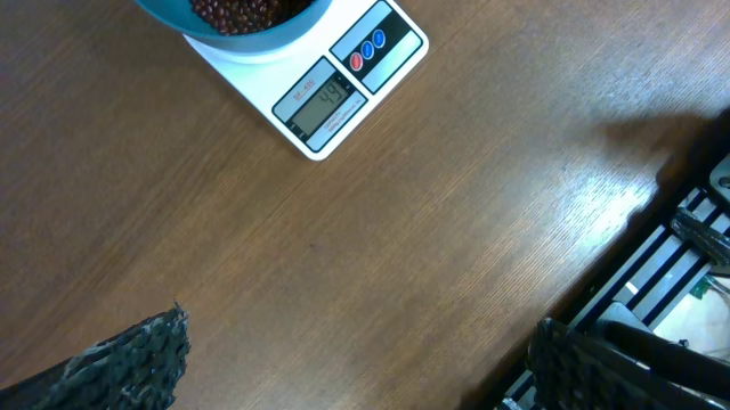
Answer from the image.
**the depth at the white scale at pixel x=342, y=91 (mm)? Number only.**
328

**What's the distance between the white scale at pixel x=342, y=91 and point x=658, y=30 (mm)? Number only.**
312

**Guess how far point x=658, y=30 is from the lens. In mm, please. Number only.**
354

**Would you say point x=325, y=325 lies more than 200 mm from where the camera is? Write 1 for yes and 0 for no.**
1

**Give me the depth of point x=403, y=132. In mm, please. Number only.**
346

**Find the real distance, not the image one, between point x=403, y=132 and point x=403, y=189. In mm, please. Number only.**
53

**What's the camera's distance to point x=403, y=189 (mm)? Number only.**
345

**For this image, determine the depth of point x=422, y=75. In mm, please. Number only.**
348

